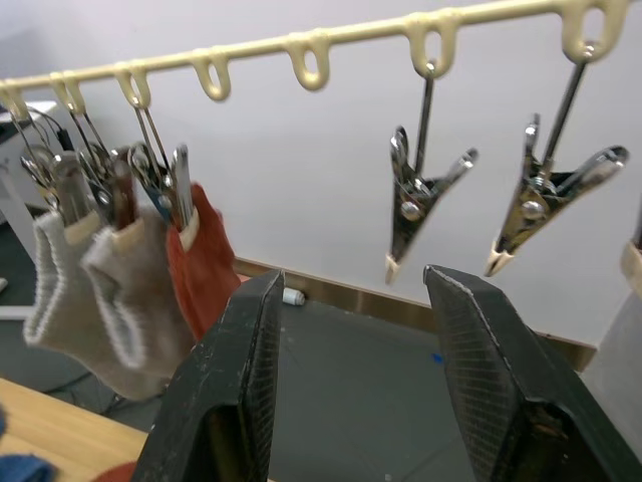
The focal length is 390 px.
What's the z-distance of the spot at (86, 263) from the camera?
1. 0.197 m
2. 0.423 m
1.

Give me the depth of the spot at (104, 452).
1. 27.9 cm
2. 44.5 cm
1.

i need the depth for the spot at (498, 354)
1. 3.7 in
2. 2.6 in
2.

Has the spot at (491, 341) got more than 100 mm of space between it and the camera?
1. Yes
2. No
2.

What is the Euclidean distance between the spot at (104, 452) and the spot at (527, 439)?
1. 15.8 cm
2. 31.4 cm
2.

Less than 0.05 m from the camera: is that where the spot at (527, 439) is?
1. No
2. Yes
1.

